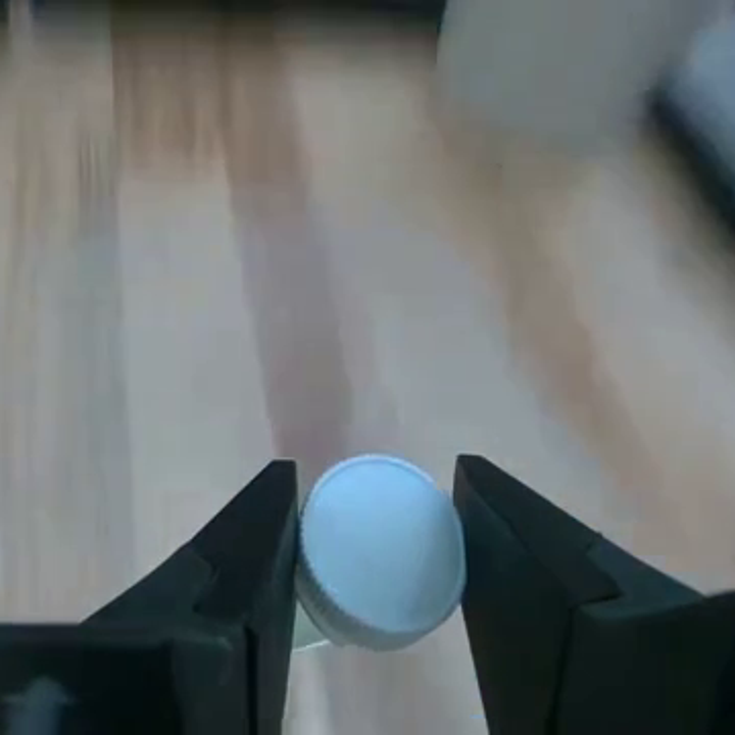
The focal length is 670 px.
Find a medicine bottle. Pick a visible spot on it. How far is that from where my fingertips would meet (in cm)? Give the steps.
Where the fingertips would meet: pixel (340, 484), depth ≈ 10.9 cm
Medicine bottle: pixel (380, 552), depth ≈ 9.1 cm
Forward = object depth - fingertip depth = 9.1 - 10.9 = -1.8 cm
Right of the fingertips ≈ 0.4 cm
Down from the fingertips ≈ 0.6 cm
Distance = √(forward² + right² + down²) = √((-1.8)² + 0.4² + 0.6²) = 1.9 cm
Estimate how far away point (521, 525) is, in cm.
7.8
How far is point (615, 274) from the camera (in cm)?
29.0
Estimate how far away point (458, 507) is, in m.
0.084
